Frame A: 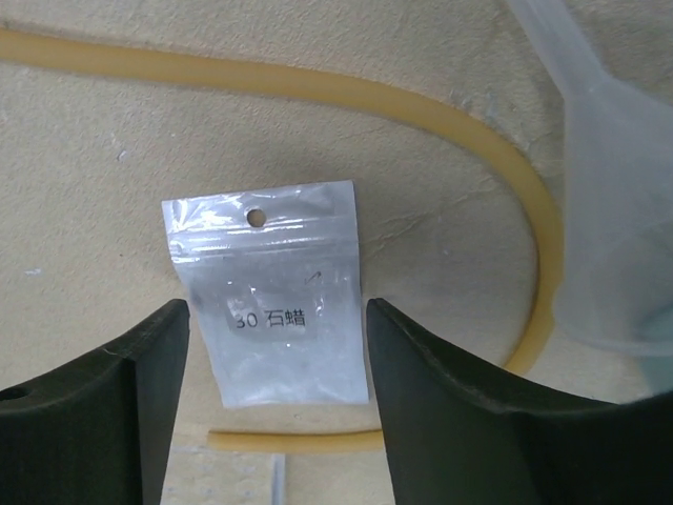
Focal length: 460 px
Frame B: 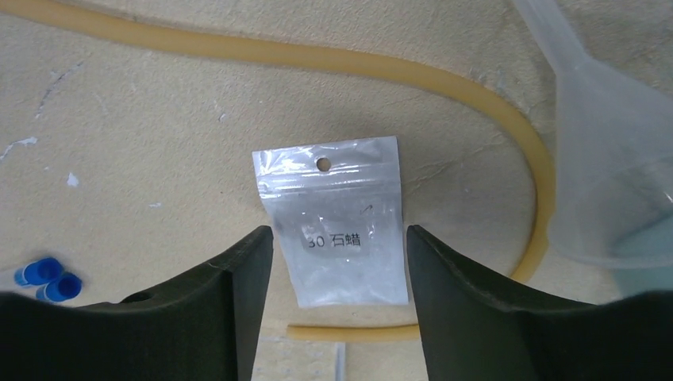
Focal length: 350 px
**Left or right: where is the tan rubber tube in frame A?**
left

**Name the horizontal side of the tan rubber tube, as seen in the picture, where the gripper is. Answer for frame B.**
right

